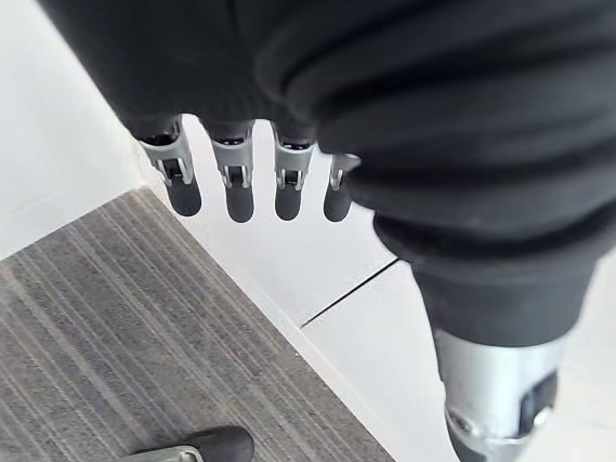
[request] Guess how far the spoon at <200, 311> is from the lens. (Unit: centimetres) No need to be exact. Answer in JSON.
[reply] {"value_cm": null}
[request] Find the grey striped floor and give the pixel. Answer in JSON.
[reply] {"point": [96, 347]}
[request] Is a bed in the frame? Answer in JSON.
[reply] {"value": false}
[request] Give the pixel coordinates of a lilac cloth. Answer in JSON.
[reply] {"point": null}
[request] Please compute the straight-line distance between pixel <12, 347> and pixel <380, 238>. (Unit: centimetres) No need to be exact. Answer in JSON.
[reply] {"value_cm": 70}
